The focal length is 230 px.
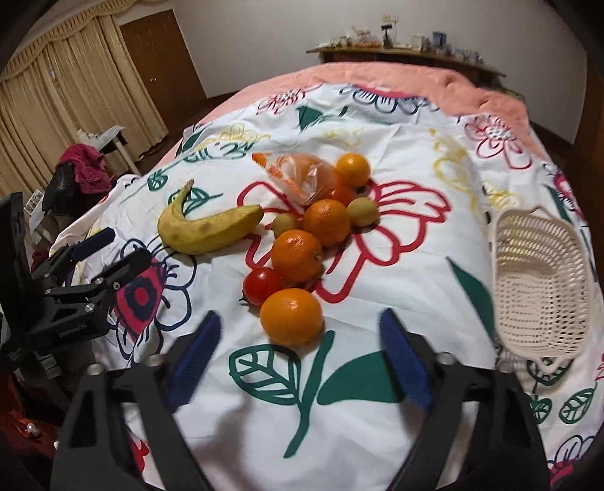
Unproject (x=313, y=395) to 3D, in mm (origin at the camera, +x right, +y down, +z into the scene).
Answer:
(7, 79, 108)

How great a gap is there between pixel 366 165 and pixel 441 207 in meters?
0.088

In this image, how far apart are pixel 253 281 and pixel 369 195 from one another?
14.2 cm

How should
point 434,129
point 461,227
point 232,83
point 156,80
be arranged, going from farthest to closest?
point 232,83 → point 156,80 → point 434,129 → point 461,227

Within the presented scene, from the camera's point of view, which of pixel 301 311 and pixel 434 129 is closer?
pixel 301 311

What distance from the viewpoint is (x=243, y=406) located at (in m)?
0.111

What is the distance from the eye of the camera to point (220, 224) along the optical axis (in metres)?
0.189

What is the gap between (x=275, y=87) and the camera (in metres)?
0.981

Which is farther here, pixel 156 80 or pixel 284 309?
pixel 156 80

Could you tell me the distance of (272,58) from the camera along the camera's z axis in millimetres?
2315

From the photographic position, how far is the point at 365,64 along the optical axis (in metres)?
0.799

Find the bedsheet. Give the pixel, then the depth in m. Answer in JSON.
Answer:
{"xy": [396, 159], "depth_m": 0.236}

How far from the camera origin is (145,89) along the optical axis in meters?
2.060

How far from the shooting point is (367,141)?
262 mm

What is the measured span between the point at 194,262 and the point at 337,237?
13.0cm

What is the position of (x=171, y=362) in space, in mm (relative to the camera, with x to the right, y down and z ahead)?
(-47, 42, 69)

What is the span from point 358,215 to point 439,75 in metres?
1.065

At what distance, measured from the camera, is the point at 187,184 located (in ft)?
0.819
